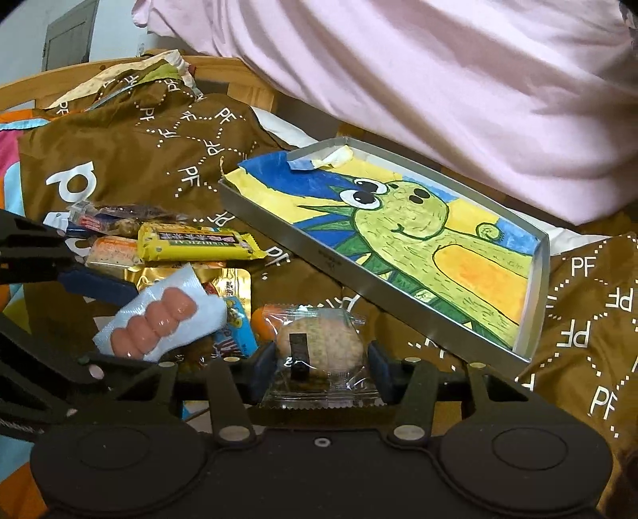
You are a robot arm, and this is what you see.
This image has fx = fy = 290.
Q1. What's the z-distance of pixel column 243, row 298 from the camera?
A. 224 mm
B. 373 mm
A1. A.

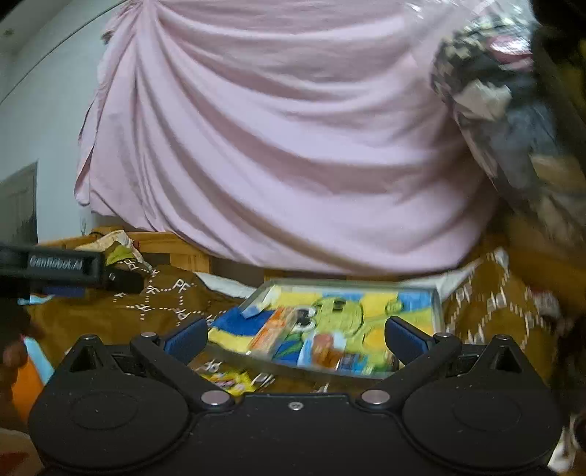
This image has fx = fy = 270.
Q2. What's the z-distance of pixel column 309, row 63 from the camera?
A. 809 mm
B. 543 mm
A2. B.

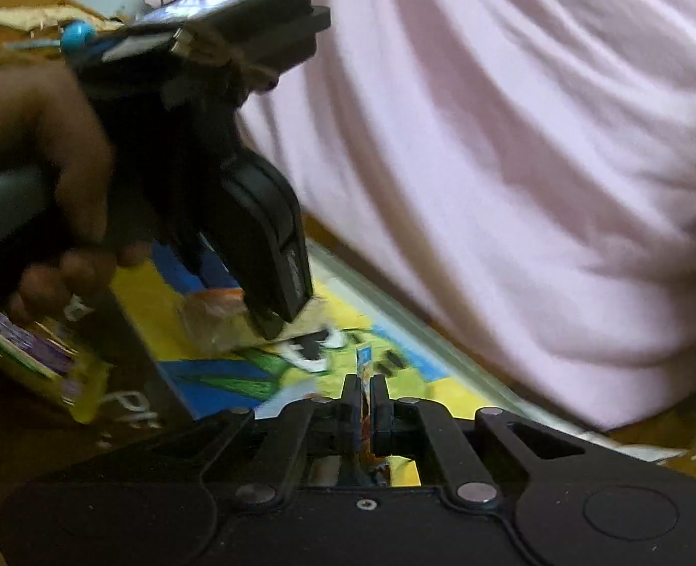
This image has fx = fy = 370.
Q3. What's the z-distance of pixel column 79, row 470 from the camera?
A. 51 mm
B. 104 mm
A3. A.

